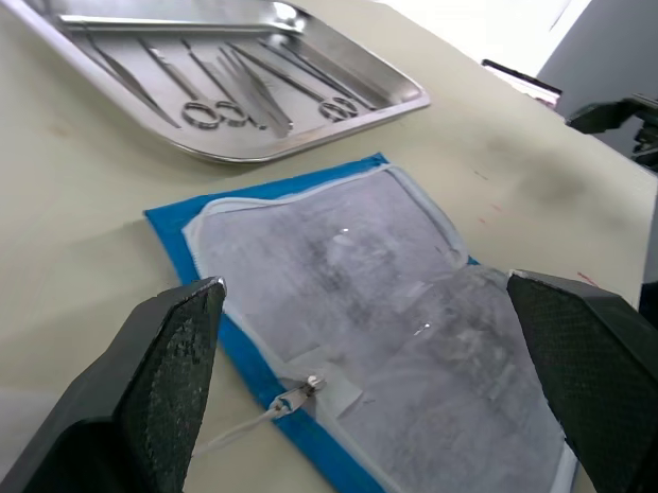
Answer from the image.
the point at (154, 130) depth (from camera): 19.1 cm
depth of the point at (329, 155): 28.7 cm
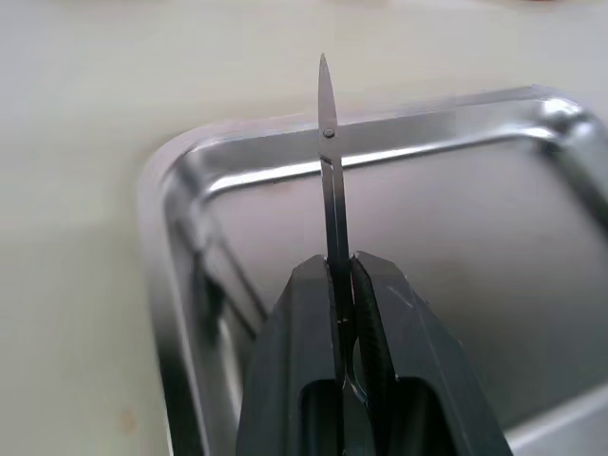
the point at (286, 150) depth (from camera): 21.9 cm
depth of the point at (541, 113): 28.2 cm
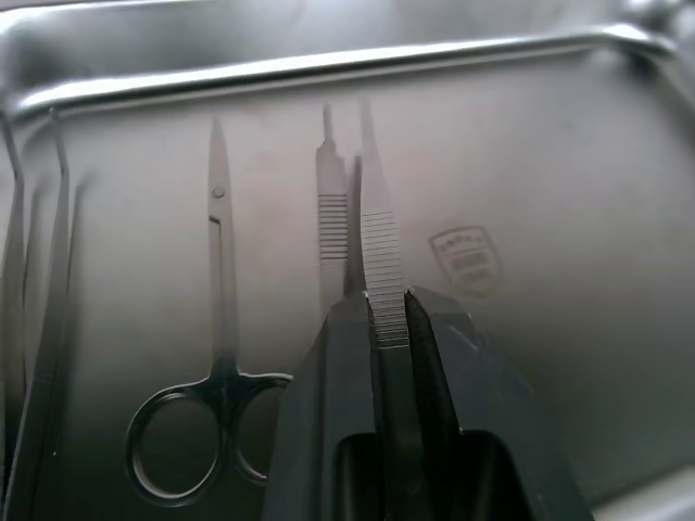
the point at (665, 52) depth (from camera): 16.2 cm
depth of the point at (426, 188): 12.5 cm
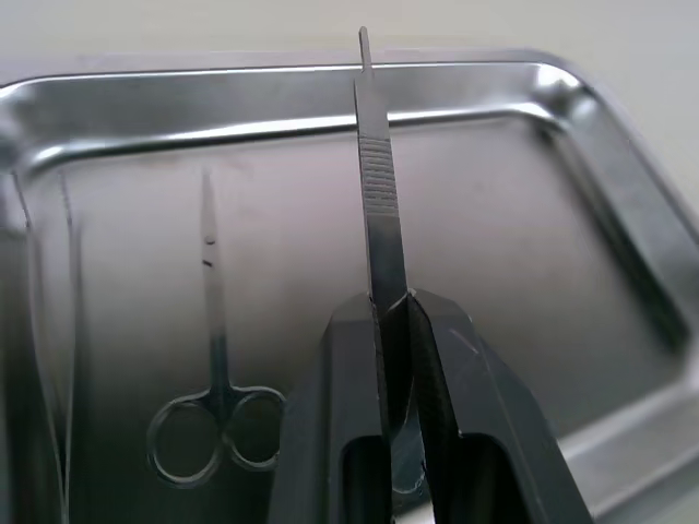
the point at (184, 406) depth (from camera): 13.2 cm
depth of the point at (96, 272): 14.7 cm
